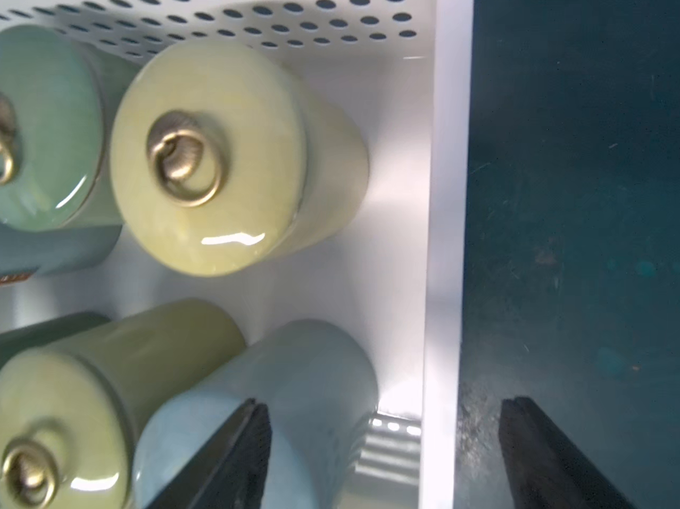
1. From the wrist camera, does the blue canister at <308, 372> show up left or right of the gripper?
left
2. Going 2.2cm along the direction the fingers point: short of the blue canister at <308, 372> still?
yes
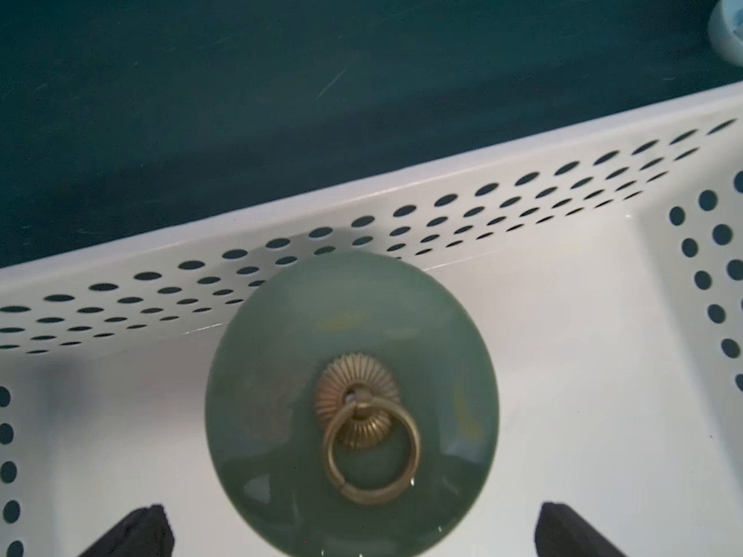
3. From the wrist camera, does the basket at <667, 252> show up left or right of the gripper?
right
4. Going 5cm along the direction the fingers point: short of the basket still?
yes
